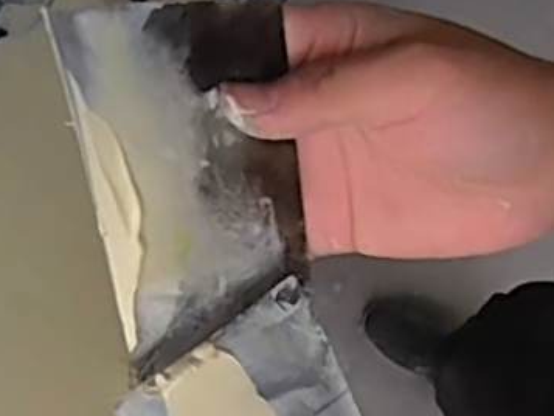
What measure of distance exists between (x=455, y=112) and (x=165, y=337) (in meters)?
0.12

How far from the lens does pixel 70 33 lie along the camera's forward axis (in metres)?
0.24

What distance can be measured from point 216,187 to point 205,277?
0.03 metres

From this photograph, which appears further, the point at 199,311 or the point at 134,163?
the point at 199,311

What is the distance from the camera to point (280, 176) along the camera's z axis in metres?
0.31

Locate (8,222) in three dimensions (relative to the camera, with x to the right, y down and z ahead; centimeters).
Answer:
(-12.8, 0.7, 43.3)

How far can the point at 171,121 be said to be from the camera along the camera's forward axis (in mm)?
272

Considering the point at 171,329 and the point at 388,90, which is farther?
the point at 171,329

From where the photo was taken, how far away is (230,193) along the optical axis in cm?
29.6

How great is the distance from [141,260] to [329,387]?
0.08m

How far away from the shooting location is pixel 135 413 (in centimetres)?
27.9

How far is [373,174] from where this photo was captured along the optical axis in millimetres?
317

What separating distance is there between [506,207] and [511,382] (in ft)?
1.72

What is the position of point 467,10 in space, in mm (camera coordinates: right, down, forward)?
(338, -351, 1675)

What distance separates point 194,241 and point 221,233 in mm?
10

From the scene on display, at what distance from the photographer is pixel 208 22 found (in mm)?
268

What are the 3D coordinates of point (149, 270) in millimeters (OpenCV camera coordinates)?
(-40, 20, 286)

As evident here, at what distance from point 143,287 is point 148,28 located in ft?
0.27

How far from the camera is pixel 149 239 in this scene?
0.28 m

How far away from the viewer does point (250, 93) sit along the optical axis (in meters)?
0.27

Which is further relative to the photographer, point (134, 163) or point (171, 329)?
point (171, 329)
